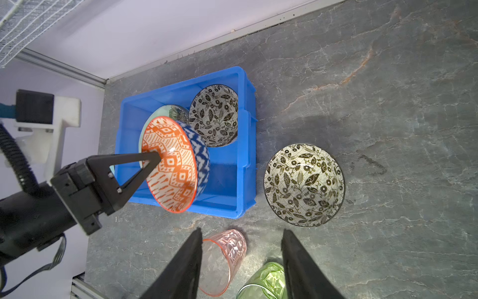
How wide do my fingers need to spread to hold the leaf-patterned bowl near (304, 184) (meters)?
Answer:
Roughly 0.117 meters.
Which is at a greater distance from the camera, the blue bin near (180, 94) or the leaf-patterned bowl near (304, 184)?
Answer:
The blue bin is farther.
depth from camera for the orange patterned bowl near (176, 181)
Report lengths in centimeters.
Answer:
26.0 centimeters from the camera.
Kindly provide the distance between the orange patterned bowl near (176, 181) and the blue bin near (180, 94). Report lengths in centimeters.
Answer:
I'd say 20.9 centimeters.
